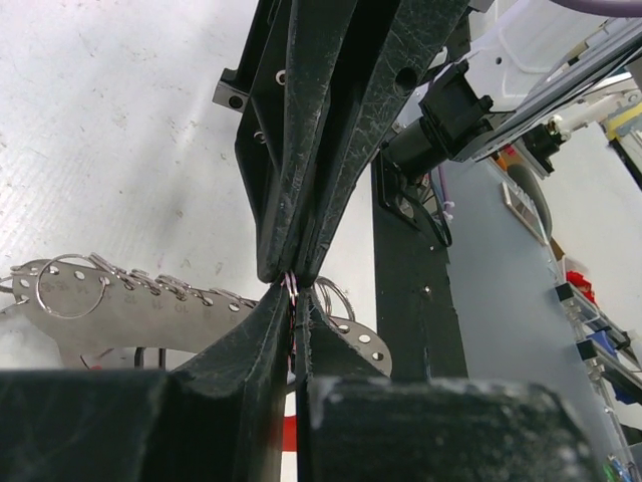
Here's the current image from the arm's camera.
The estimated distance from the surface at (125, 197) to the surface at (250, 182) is 12.5 centimeters.
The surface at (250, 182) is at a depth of 17.7 centimeters.
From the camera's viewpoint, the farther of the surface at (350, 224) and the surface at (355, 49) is the surface at (350, 224).
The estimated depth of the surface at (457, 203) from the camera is 66.7 centimeters.
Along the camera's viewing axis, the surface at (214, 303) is 22.9 centimeters out.
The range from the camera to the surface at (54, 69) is 27.1 centimeters.
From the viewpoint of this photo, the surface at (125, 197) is 26.3 centimeters away.
